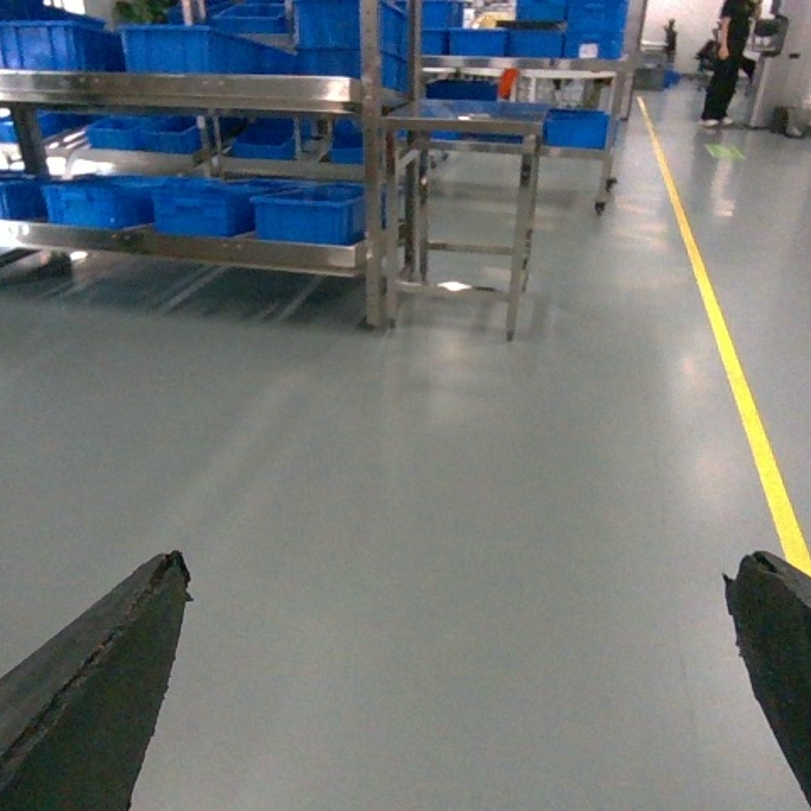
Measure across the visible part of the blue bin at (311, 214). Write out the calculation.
Physical span ≈ 38.9 cm
Opposite edges: (255, 214), (364, 214)
Apparent span = 364 - 255 = 109 px
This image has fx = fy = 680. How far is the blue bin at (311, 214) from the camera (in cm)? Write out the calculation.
Distance from the camera = focal length × physical span / apparent span = 680 × 38.9 / 109 = 242.7 cm
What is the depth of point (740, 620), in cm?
9.7
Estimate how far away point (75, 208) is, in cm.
259.1
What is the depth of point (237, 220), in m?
2.579
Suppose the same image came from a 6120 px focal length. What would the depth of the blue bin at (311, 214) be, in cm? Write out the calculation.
Distance from the camera = focal length × physical span / apparent span = 6120 × 38.9 / 109 = 2184.1 cm
